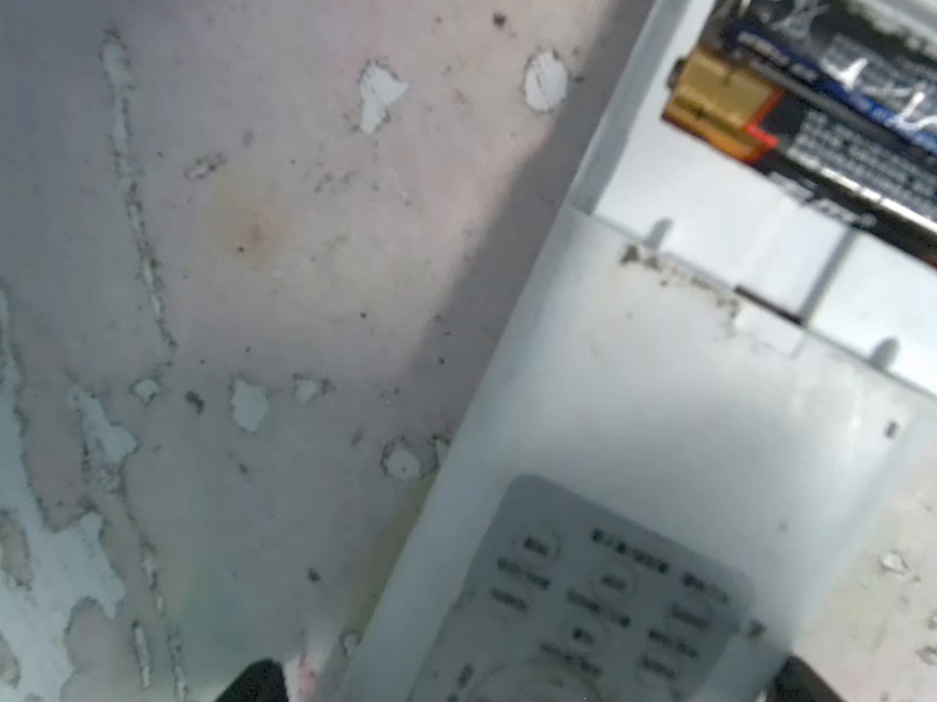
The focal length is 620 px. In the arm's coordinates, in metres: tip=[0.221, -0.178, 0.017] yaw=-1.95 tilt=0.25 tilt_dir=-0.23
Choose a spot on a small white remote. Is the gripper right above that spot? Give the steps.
Small white remote: pixel (663, 441)
Going straight down, the gripper lands at: (511, 687)
Gap right in the image: about 0.020 m
Gap up in the image: about 0.039 m
Image right, in the arm's axes = (cos(yaw), sin(yaw)) = (cos(-1.95), sin(-1.95)) = (-0.370, -0.929)
Image up, in the arm's axes = (-sin(yaw), cos(yaw)) = (0.929, -0.370)
Move = gap right * image right + gap up * image up = 0.020 * (-0.370, -0.929) + 0.039 * (0.929, -0.370) = (0.029, -0.033) m
Goal = tip + move = (0.221, -0.178) + (0.029, -0.033) = (0.250, -0.211) m
Distance to move = sqrt(0.029^2 + (-0.033)^2) = 0.044 m
Lined up (within 0.02 m)? 0.044 >= 0.02, so no
